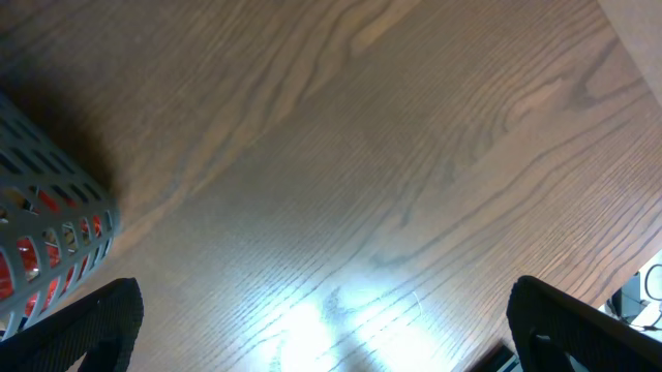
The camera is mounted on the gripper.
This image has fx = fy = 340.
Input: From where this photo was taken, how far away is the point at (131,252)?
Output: It's 34.1 cm away.
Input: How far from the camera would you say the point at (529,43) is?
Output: About 38.9 cm from the camera.
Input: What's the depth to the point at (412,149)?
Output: 37.8 cm, roughly.
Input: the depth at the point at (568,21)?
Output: The camera is 39.4 cm from the point at (568,21).
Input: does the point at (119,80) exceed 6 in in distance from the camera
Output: Yes.
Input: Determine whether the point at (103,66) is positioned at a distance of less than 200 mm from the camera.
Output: No.
